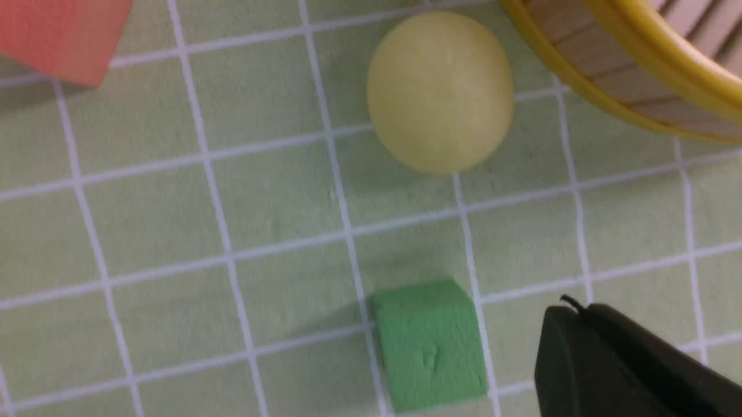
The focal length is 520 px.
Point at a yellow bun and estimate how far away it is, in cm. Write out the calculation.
Pixel: (439, 88)
Opposite edges: (368, 102), (511, 82)
Size in the image = √((511 - 368)² + (102 - 82)²) = 144 px
Real size ≈ 5.1 cm
Distance from the camera = focal length × real size / size in the image = 520 × 5.1 / 144 = 18.4 cm
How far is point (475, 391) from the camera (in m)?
0.185
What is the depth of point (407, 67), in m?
0.177
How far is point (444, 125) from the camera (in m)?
0.179
